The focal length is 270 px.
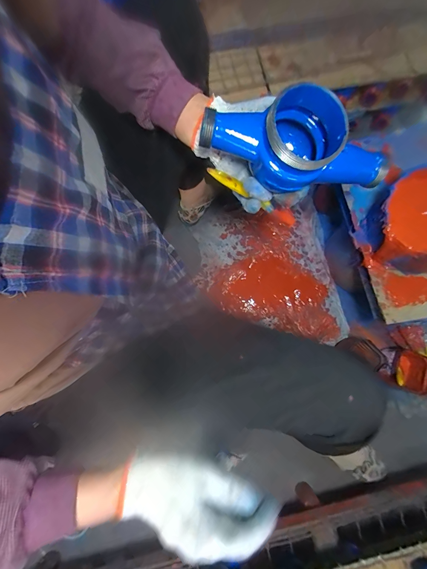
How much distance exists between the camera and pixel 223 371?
0.33m

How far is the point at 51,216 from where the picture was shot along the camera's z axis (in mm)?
166

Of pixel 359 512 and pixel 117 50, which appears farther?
pixel 359 512

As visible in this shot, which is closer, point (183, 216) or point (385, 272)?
point (385, 272)

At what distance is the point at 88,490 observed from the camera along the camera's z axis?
25.8cm

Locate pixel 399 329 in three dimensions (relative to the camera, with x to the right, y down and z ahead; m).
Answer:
(0.470, 0.115, 0.690)

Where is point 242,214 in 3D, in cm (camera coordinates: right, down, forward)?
(8.2, -20.2, 78.0)

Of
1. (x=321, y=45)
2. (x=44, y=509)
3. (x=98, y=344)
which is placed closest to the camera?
(x=44, y=509)

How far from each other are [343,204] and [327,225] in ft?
0.67

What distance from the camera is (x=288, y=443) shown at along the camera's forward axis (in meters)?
0.69

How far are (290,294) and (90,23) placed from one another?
62.9 cm

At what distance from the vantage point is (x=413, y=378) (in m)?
0.62

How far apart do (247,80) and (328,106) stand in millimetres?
496

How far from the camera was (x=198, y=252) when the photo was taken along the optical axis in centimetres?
77.1

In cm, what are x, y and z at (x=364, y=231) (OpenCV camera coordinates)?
(29.4, -10.2, 53.0)

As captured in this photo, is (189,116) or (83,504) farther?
(189,116)

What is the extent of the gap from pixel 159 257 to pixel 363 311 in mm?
592

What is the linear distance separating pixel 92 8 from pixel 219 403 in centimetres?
47.6

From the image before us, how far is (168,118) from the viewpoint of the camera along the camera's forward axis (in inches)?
13.50

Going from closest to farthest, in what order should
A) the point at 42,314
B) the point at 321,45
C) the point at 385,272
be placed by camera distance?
the point at 42,314 → the point at 385,272 → the point at 321,45

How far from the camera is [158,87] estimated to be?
0.33 meters

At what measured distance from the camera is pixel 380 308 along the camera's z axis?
49.3 centimetres

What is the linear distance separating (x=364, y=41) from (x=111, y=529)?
132.6 cm
